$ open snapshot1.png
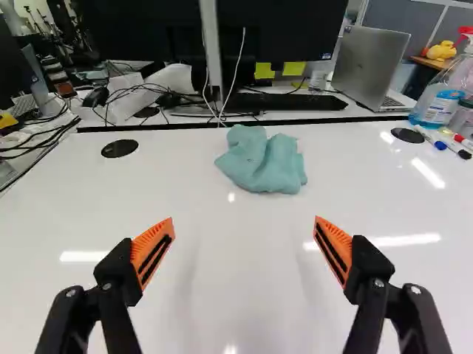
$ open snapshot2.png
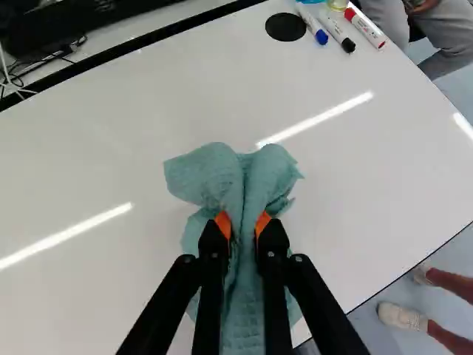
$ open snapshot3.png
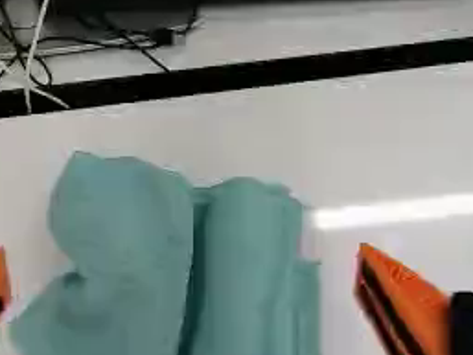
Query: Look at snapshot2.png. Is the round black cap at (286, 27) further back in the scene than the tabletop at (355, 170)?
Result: yes
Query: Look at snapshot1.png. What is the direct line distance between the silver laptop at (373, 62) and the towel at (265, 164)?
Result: That's roughly 22.9 inches.
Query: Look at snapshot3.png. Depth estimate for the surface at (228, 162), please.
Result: The surface at (228, 162) sits about 14.5 inches away.
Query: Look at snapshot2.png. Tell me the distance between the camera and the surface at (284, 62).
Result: It's about 14.1 inches away.
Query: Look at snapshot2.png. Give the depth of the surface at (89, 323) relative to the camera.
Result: 9.3 inches from the camera.
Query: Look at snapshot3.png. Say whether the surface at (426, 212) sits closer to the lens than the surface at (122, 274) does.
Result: no
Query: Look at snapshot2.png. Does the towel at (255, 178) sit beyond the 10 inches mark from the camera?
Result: no
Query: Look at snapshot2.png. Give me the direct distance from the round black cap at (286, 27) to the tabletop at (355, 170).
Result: About 13.5 inches, straight-line.
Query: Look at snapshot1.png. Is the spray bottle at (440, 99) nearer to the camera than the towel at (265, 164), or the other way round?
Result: the towel
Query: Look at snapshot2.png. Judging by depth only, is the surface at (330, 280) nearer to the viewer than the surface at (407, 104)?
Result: yes
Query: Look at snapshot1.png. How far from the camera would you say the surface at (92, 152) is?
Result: Around 17.2 inches.
